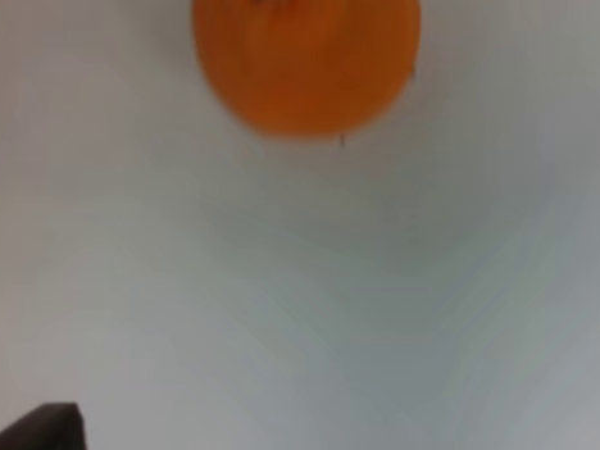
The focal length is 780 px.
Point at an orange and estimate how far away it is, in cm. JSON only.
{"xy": [305, 39], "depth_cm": 25.9}
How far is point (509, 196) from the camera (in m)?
0.327
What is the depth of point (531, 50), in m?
0.325
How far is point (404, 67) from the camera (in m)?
0.292
